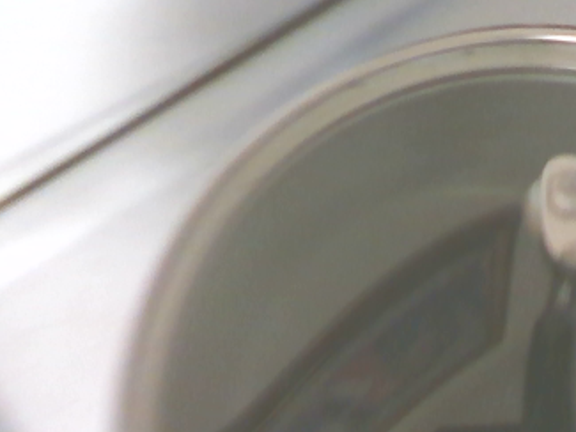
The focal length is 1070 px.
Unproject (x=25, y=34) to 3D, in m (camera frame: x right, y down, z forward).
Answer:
(-0.067, -0.047, 0.282)

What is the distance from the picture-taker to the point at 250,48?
324 mm

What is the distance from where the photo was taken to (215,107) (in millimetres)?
330

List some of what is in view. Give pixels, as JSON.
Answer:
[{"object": "lid", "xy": [385, 312]}]

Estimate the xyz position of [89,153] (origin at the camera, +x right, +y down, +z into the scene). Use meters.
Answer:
(-0.059, -0.019, 0.328)

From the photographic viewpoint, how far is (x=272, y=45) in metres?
0.33

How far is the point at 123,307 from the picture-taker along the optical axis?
0.33 metres

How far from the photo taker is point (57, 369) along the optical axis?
1.082 ft

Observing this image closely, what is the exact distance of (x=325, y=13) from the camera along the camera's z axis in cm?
32.8

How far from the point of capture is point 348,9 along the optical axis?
13.00 inches

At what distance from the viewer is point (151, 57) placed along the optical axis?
30.8 centimetres
